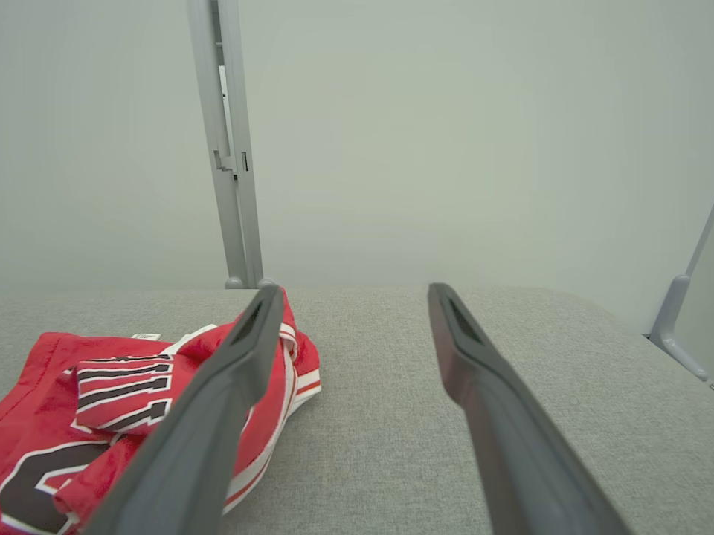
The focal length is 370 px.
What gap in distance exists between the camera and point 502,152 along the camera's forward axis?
27.46 inches

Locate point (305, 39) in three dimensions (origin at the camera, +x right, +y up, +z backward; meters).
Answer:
(-0.085, 0.378, -0.598)

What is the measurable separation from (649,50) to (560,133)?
19.5cm

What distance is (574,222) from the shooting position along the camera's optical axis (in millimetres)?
767

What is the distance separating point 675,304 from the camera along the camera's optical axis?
34.01 inches

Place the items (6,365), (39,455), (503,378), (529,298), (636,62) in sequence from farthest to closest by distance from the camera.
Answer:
(636,62)
(529,298)
(6,365)
(39,455)
(503,378)

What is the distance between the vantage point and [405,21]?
59.7 centimetres

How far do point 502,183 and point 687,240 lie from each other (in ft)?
1.485

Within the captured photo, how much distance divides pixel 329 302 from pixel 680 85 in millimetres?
761

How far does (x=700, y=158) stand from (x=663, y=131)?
4.42 inches

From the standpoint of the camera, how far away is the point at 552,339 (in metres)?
0.384

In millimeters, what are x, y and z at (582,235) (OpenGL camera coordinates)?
(471, 66, -780)

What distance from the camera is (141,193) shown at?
0.697m

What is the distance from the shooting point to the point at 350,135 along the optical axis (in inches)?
26.22

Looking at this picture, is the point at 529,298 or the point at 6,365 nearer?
the point at 6,365

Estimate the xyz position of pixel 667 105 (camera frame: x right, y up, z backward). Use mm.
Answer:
(575, 300, -679)

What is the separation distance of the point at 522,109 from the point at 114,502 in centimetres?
76.9

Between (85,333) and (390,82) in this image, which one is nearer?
(85,333)

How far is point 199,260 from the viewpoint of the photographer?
2.504 feet

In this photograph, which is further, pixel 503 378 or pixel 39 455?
pixel 39 455

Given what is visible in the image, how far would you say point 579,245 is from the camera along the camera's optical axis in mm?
789

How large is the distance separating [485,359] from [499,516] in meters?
0.029

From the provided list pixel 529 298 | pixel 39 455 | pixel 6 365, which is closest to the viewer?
pixel 39 455
